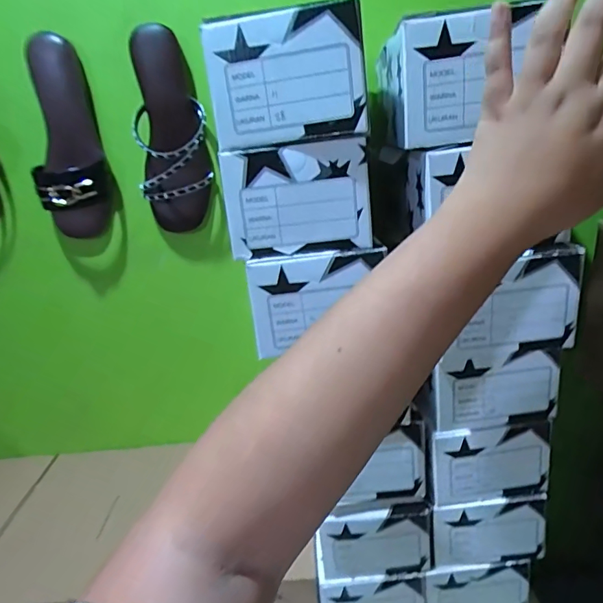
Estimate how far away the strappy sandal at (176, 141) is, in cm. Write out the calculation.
Endpoints: (153, 23), (184, 233)
True span ≈ 26.9 cm
Span in pixels = √((184 - 153)² + (233 - 23)²) = 212 px
Focal length ≈ 450 px
Depth = focal length × true span / span in pixels = 450 × 26.9 / 212 = 57.1 cm
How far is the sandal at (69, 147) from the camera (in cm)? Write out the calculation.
Endpoints: (35, 33), (88, 238)
True span ≈ 26.7 cm
Span in pixels = √((88 - 35)² + (238 - 33)²) = 212 px
Depth = focal length × true span / span in pixels = 450 × 26.7 / 212 = 56.7 cm
